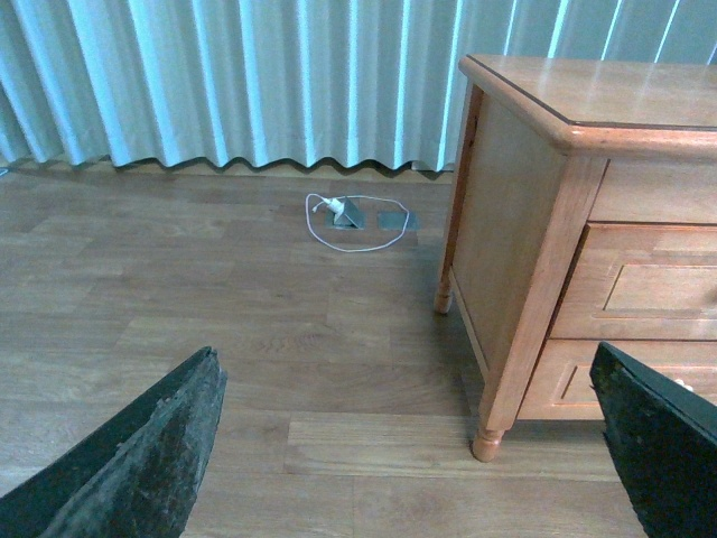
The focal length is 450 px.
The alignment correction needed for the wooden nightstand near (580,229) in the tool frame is 20.7 cm right and 11.1 cm down.
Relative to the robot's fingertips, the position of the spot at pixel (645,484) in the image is lower.
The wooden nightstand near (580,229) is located 39.5 cm from the end effector's fingertips.
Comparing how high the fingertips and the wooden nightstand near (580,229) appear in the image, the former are lower.
